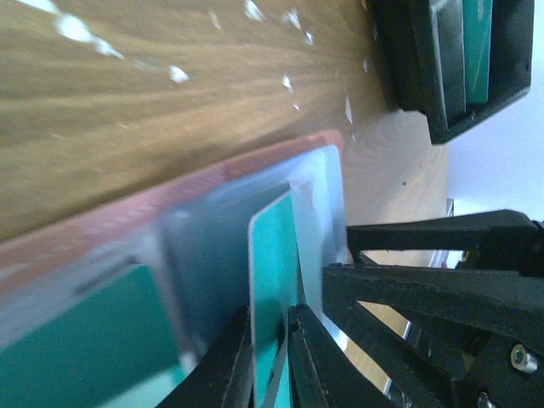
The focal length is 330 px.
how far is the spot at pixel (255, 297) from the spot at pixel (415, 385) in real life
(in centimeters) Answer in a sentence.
Between the spot at pixel (415, 385) and the spot at pixel (255, 297), the distance is 6.9cm.
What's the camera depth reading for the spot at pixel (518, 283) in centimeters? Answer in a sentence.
The spot at pixel (518, 283) appears at a camera distance of 9.5cm.
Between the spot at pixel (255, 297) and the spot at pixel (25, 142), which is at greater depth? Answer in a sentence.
Out of the spot at pixel (255, 297) and the spot at pixel (25, 142), the one further from the camera is the spot at pixel (255, 297).
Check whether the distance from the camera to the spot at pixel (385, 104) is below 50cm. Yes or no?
yes
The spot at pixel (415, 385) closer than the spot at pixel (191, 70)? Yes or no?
no
